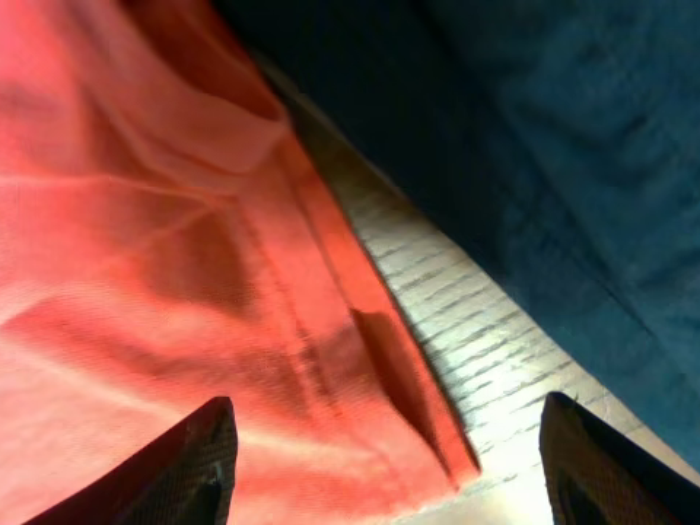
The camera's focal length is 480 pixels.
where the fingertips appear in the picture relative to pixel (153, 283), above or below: below
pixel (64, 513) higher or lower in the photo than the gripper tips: lower
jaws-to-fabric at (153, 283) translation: 5.7 cm to the left, 1.7 cm up, 3.2 cm forward
